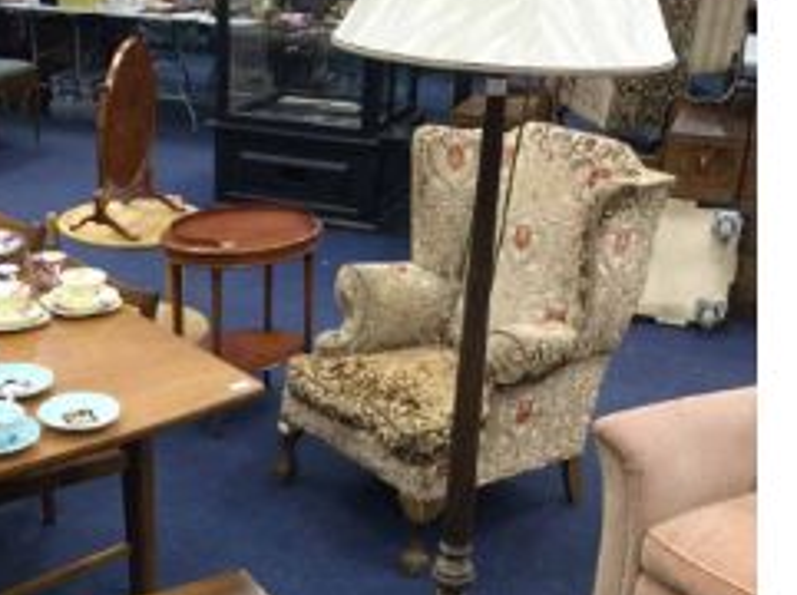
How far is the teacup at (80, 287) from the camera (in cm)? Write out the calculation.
Edge pixels: (52, 288), (104, 288)
Real span ≈ 10.9 cm
Apparent span = 104 - 52 = 52 px
Focal length ≈ 1140 px
Distance = focal length * real span / apparent span = 1140 * 10.9 / 52 = 239.0 cm
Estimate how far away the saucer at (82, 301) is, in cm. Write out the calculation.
Edge pixels: (44, 304), (122, 301)
Real span ≈ 16.4 cm
Apparent span = sqrt((122 - 44)^2 + (304 - 301)^2) = 78 px
Distance = focal length * real span / apparent span = 1140 * 16.4 / 78 = 239.7 cm
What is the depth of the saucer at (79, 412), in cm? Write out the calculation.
Edge pixels: (36, 412), (121, 412)
Real span ≈ 14.3 cm
Apparent span = 121 - 36 = 85 px
Distance = focal length * real span / apparent span = 1140 * 14.3 / 85 = 191.8 cm
